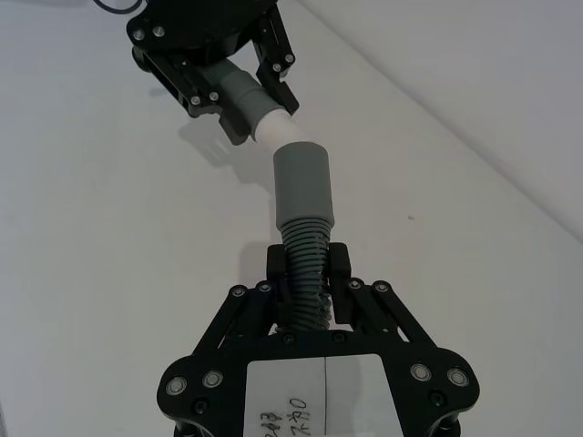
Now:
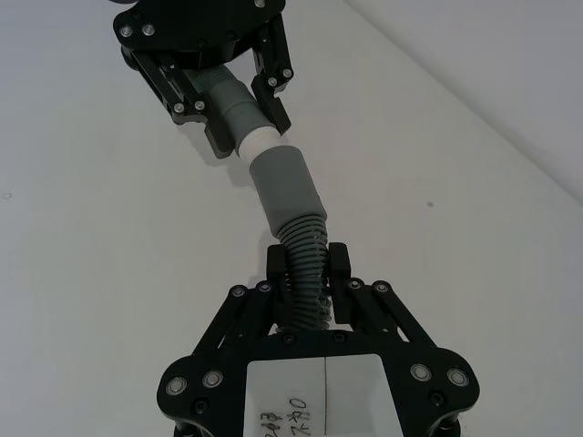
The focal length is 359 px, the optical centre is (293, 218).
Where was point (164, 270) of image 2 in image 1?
[168, 286]
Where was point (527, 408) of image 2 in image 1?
[507, 404]
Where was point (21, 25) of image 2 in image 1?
[18, 49]
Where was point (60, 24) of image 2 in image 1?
[57, 47]
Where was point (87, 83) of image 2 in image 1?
[86, 105]
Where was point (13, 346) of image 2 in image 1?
[24, 362]
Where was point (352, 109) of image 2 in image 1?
[340, 129]
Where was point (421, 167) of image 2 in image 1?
[404, 184]
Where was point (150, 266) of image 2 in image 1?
[155, 282]
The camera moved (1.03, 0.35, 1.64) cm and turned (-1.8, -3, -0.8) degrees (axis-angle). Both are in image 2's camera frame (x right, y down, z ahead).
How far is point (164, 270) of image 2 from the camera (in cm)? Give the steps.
Match in image 1: (168, 286)
Lens distortion: small
Without the rotation = (168, 286) rotated by (1.8, 3, 0.8) degrees = (188, 272)
Parallax in x = 188 − 164 = 24 px
Pixels from centre = 188 − 293 = -105 px
Depth = (focal length × move right − pixels from centre × move ahead) ÷ parallax = (359 × 1.03 − (-105) × 1.64) ÷ 24 = (369.77 − (-172.2)) ÷ 24 = 541.97 ÷ 24 = 22.6 cm
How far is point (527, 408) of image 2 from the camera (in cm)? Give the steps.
Match in image 1: (507, 404)
Lens distortion: small
Without the rotation = (507, 404) rotated by (1.8, 3, 0.8) degrees = (527, 399)
Parallax in y = 399 − 408 = -9 px, too small to triangulate
Depth ≈ 20.4 cm
